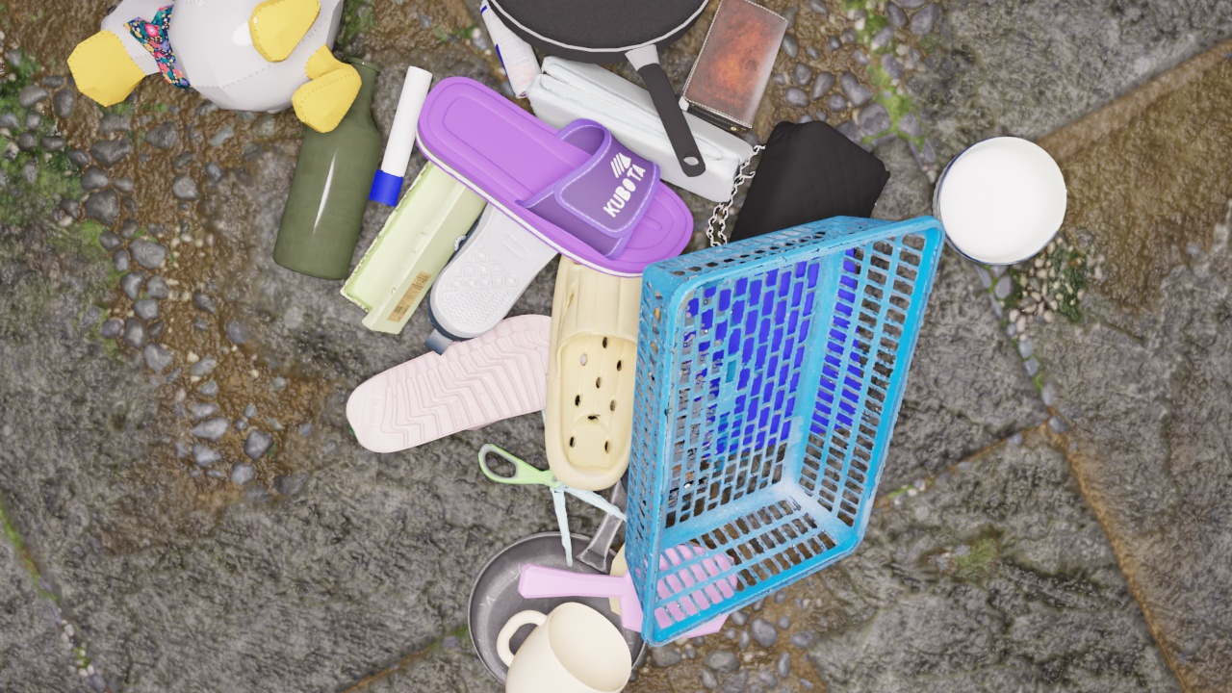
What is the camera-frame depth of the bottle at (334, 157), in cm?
84.3
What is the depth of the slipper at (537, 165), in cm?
77.4
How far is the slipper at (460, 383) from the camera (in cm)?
86.5
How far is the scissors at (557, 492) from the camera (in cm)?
87.4
